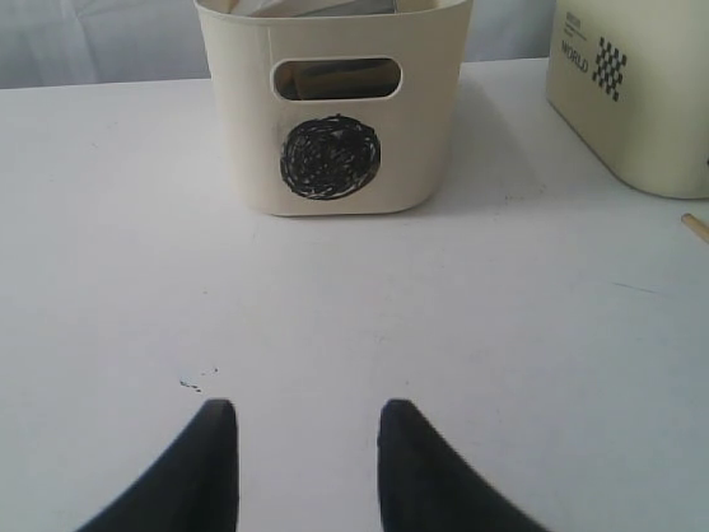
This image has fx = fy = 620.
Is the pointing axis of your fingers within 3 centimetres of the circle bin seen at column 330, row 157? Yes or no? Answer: yes
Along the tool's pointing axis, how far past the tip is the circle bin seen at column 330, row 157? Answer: ~12 inches
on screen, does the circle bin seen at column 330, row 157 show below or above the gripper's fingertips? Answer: above
